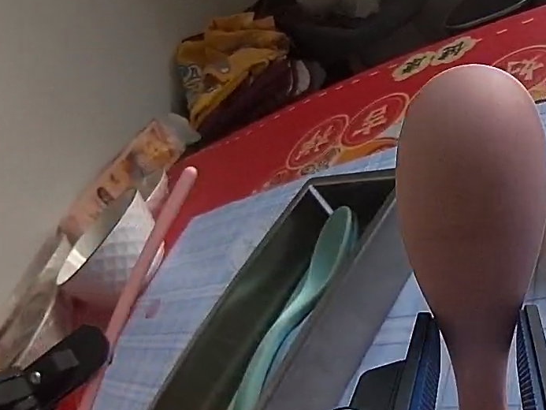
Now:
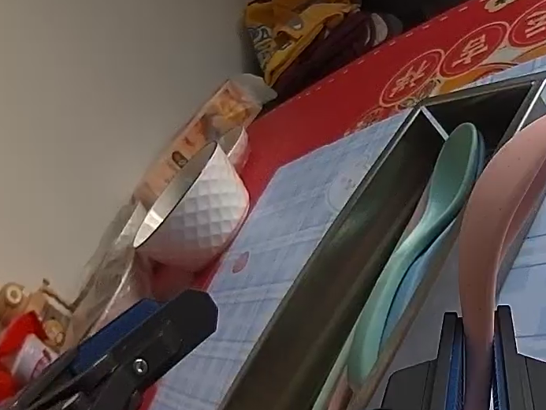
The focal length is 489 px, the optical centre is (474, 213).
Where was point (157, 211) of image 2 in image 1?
[80, 249]
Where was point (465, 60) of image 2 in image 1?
[364, 130]
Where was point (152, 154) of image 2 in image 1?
[79, 187]
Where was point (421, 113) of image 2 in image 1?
[308, 190]
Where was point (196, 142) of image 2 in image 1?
[121, 180]
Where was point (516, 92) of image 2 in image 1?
[384, 185]
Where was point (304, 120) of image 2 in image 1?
[220, 170]
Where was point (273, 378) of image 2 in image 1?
out of view
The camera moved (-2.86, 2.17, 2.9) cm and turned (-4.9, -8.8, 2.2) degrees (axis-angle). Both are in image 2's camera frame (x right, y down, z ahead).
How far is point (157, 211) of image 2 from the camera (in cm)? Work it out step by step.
Same point in image 1: (80, 249)
Lens distortion: too large to triangulate
Estimated depth: about 48.8 cm
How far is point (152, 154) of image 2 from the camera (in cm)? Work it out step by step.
Same point in image 1: (79, 187)
Lens distortion: too large to triangulate
Estimated depth: about 74.9 cm
